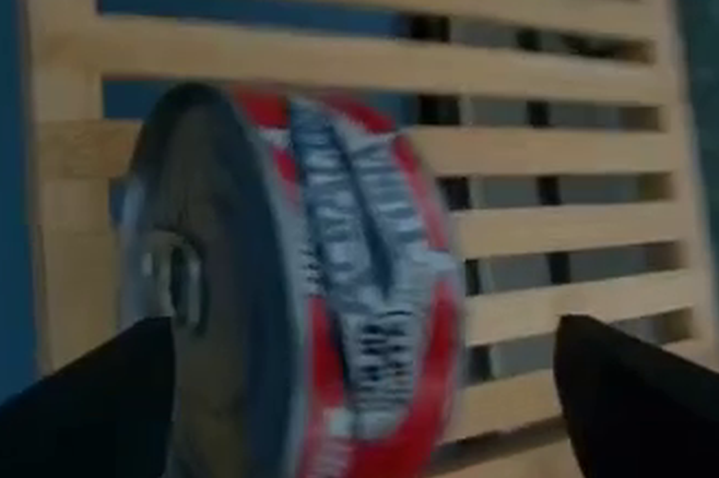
[request] how much do we translate the arm in the plane normal to the approach direction to target the on-edge red can at <304, 330>
[centimeters] A rough figure will do. Use signs: + is right and up.
[reply] -1, 1
